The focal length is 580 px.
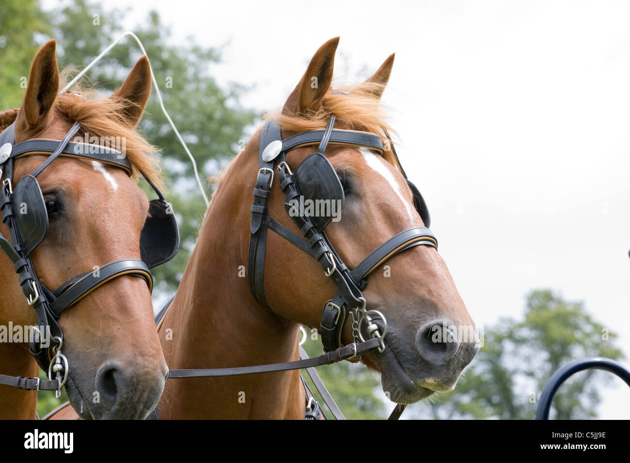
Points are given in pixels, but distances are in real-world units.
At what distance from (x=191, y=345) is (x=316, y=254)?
0.98 m

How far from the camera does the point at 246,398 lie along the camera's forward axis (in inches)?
125

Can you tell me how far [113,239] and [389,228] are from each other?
52.1 inches

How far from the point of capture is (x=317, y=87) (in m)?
3.31

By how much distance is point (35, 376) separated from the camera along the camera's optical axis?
3.11 metres

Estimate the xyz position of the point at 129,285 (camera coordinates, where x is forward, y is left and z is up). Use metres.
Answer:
(2.69, 0.86, -0.25)

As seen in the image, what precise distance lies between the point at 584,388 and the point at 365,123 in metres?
37.3

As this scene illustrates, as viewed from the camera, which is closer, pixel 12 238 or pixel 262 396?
pixel 12 238

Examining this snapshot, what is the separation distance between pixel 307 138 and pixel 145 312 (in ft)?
4.15

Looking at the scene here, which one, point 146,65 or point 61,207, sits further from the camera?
point 146,65

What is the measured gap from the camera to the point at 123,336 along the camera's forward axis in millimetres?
2545

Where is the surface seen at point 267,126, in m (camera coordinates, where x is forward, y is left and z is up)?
(3.46, 0.28, 0.63)

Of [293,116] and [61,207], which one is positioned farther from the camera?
[293,116]

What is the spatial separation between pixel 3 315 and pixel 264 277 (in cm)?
126

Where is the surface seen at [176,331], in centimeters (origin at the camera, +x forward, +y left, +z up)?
(354, 84, -61)

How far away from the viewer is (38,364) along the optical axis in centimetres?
292

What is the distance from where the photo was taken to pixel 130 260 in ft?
8.93

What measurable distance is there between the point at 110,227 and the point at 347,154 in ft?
4.09

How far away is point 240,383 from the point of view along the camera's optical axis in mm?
3168

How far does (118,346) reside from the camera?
8.27 ft

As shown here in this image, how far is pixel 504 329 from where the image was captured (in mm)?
40500
